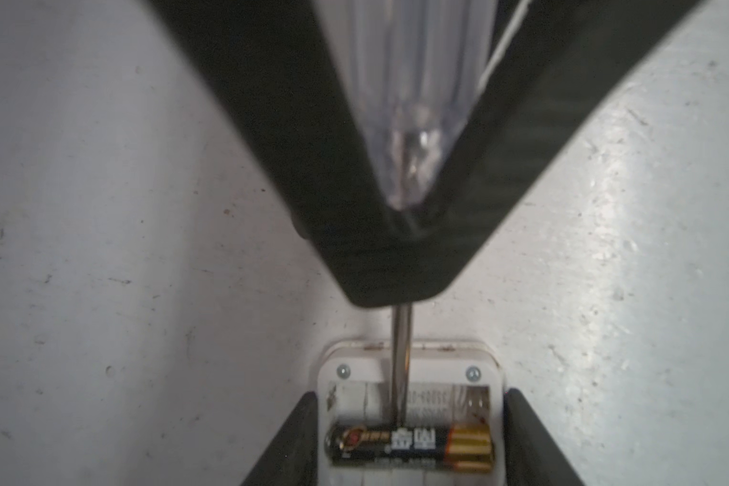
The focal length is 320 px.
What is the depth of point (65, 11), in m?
0.119
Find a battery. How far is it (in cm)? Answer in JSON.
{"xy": [457, 447], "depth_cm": 9.1}
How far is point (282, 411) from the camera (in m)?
0.105
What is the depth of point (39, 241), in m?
0.117
